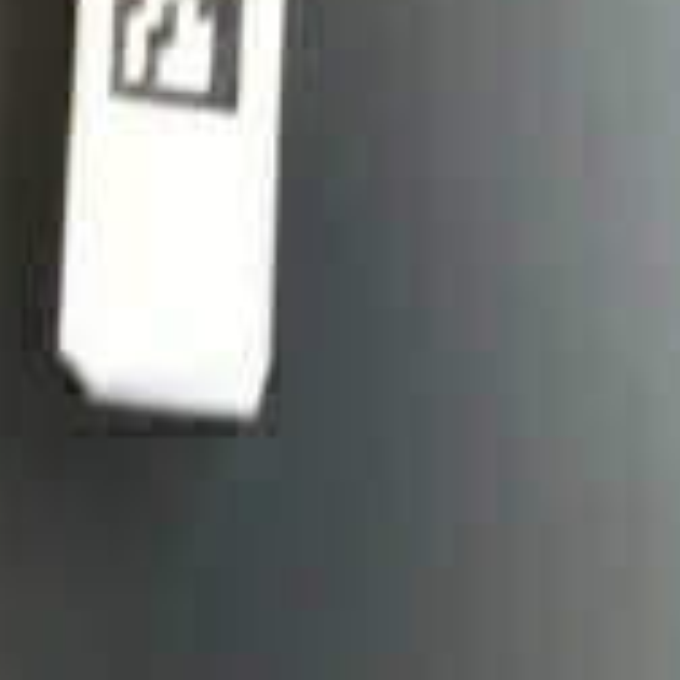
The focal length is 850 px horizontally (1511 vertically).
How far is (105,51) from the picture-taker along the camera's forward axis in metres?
0.12

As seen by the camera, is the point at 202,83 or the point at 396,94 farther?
the point at 396,94

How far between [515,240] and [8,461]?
3.68 inches

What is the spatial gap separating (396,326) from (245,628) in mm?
41

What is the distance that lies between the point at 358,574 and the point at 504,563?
0.085ft

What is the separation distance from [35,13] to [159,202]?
48 mm

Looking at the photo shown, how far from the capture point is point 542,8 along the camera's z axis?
16.4cm

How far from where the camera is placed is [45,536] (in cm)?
14.4

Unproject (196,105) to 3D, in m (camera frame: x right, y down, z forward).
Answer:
(-0.021, -0.019, 0.122)

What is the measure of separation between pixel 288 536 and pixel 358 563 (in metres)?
0.01

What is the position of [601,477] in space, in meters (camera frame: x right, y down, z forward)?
(0.046, 0.014, 0.158)

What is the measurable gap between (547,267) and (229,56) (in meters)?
0.07

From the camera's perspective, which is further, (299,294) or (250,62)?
(299,294)

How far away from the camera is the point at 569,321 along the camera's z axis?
0.523ft

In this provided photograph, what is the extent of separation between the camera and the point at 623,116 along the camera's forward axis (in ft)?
0.54

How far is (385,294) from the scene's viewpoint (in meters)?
0.16

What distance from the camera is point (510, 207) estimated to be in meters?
0.16

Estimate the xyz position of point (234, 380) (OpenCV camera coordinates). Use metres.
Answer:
(-0.015, 0.003, 0.123)

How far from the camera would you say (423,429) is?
15.4cm

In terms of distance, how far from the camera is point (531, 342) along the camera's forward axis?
0.519 ft

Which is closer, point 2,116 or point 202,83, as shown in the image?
point 202,83
